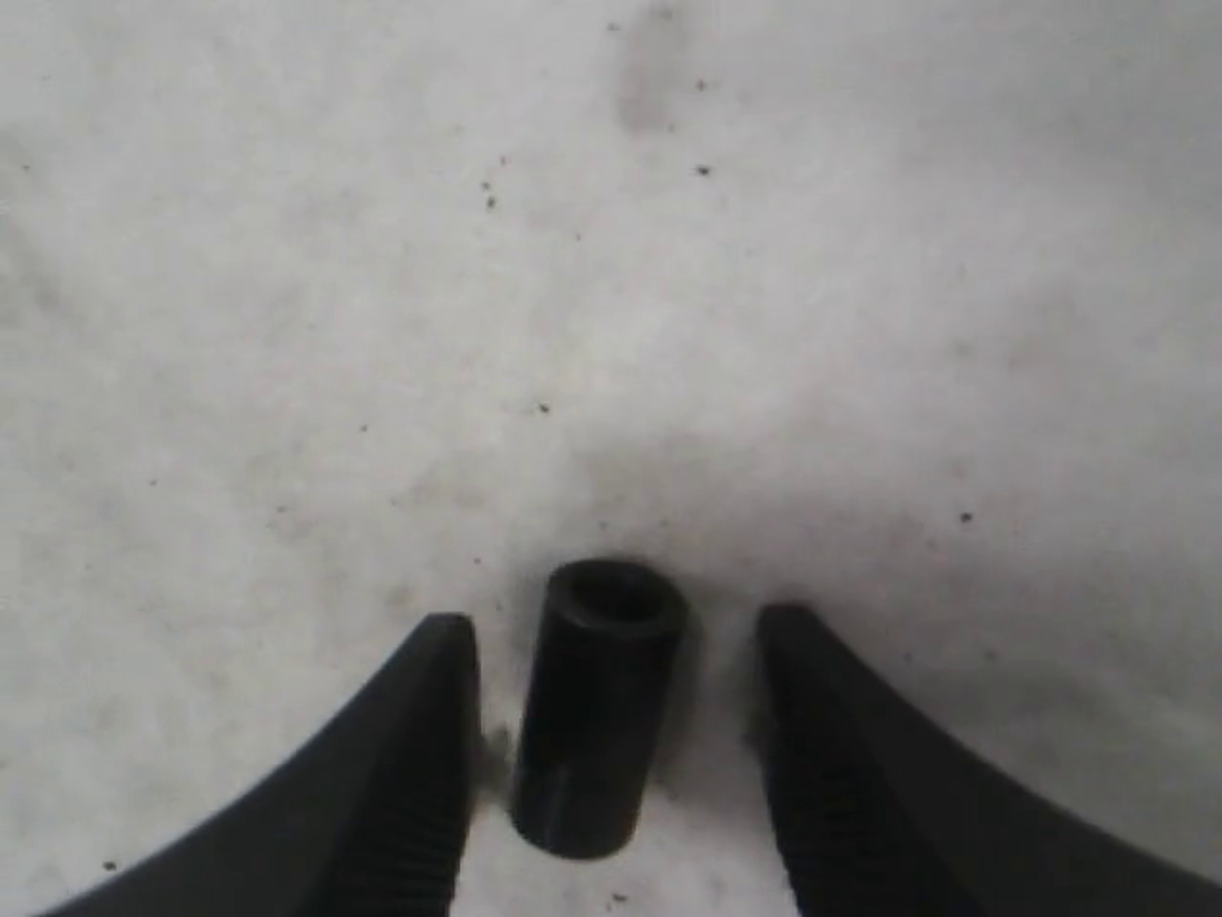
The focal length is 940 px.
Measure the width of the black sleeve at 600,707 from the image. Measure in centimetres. approx. 1.8 cm
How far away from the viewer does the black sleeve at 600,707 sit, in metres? approx. 0.117 m
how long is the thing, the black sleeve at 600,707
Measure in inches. approx. 1.5 in
